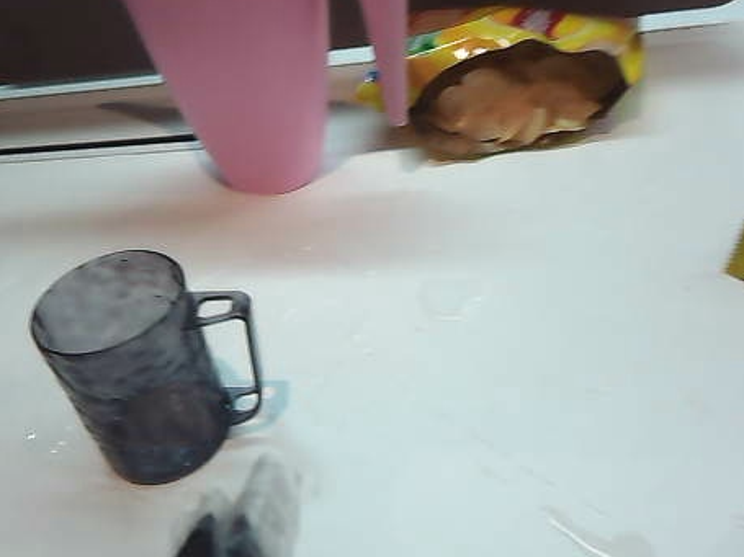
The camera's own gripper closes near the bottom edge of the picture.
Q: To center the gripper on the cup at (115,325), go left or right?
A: left
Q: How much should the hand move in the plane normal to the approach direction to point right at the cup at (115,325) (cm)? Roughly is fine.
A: left by 9 centimeters and down by 15 centimeters
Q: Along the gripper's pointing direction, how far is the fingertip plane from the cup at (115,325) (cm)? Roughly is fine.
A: around 23 centimeters
